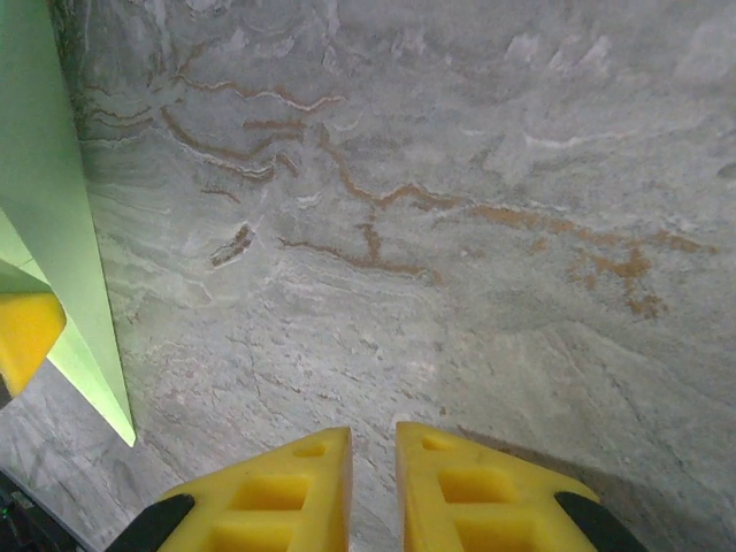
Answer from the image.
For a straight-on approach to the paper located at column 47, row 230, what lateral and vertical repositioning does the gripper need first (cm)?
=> I'd say 12.0 cm to the left and 1.7 cm up.
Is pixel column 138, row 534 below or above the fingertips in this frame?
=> In the frame, pixel column 138, row 534 is below the fingertips.
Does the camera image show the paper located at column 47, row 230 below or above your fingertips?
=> The paper located at column 47, row 230 appears above the fingertips in the camera image.
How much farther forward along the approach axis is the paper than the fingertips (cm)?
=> 8.7 cm more.
